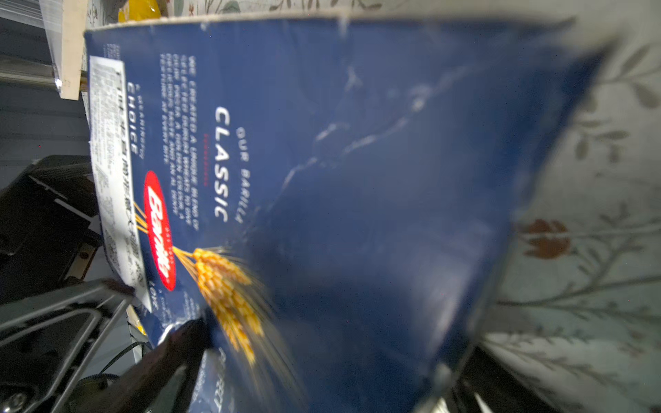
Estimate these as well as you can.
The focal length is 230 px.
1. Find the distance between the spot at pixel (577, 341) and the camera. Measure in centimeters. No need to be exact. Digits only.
7
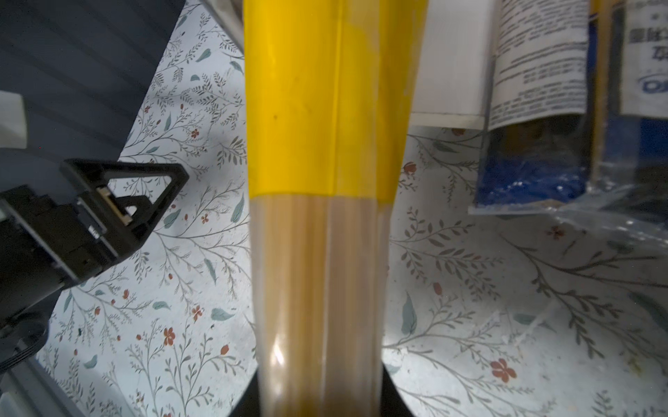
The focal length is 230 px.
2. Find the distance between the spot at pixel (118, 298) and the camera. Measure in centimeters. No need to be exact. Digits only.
32
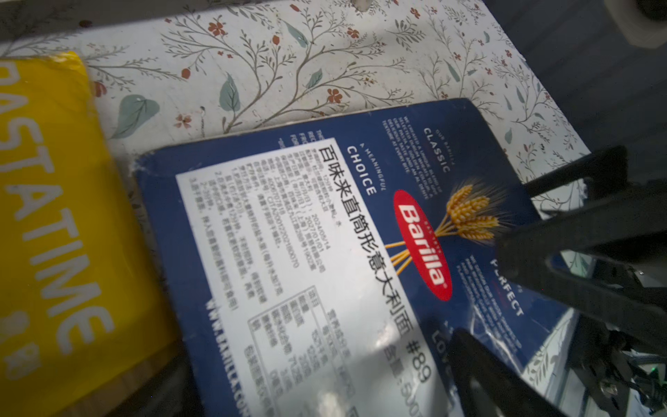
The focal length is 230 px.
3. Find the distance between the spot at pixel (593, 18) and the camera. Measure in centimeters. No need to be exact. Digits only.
37
